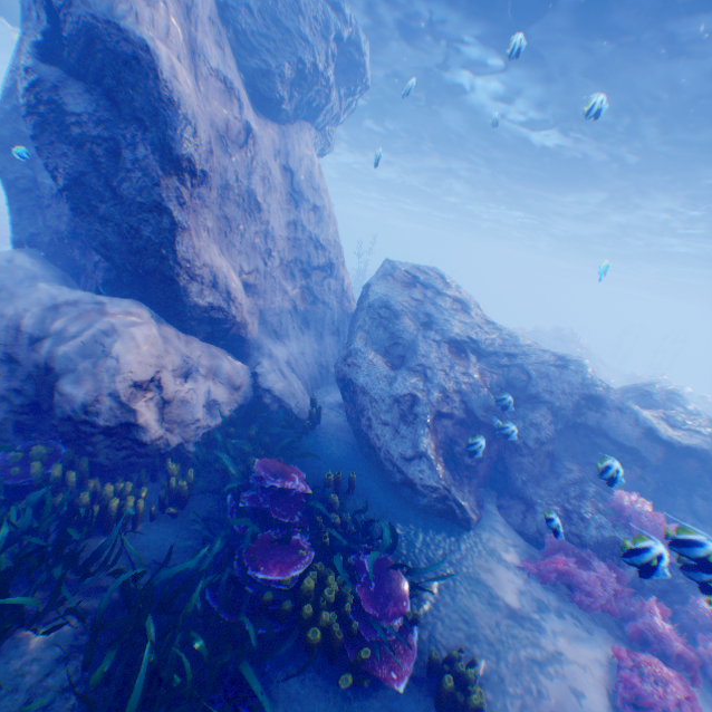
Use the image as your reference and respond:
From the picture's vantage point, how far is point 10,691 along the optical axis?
2959mm

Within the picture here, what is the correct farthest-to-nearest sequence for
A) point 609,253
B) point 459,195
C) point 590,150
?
point 609,253 > point 459,195 > point 590,150

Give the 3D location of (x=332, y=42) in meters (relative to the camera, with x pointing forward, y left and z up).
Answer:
(10.01, 0.67, 8.75)

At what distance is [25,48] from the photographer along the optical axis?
569 cm

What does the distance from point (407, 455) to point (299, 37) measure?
1061 centimetres

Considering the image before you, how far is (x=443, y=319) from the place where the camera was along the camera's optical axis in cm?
1008

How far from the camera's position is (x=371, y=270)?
144 ft

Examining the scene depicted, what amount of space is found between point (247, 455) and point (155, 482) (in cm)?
157

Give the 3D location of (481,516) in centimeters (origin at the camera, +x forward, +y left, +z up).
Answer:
(750, -264, -338)

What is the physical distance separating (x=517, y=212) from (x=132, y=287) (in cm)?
3230

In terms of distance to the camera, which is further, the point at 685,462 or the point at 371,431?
the point at 685,462

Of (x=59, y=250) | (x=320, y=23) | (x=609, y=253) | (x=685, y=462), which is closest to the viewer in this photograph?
(x=59, y=250)

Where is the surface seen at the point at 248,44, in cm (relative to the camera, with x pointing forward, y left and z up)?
(855, 258, 746)

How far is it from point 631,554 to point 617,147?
699 inches

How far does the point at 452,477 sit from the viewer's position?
7.74m

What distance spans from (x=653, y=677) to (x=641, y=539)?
2.87 metres

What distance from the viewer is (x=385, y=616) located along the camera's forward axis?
14.5ft

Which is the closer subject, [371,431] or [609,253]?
[371,431]

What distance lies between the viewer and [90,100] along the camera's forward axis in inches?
220

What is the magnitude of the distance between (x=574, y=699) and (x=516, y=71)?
1656 centimetres

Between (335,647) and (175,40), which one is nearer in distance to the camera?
(335,647)

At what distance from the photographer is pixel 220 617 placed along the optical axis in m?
4.31

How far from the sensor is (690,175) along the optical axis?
1593 cm
